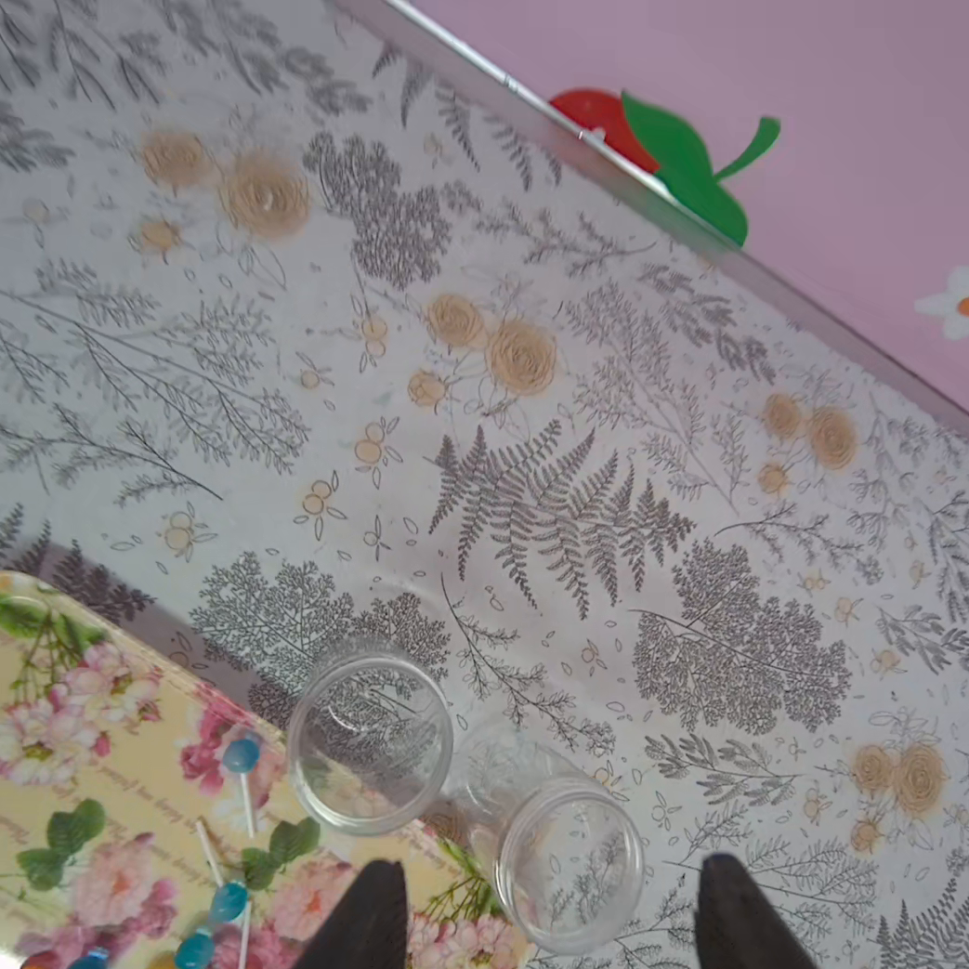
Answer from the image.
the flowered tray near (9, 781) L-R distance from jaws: 9.0 in left
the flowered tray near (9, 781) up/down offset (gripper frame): 4.4 in down
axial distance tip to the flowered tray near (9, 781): 5.1 in
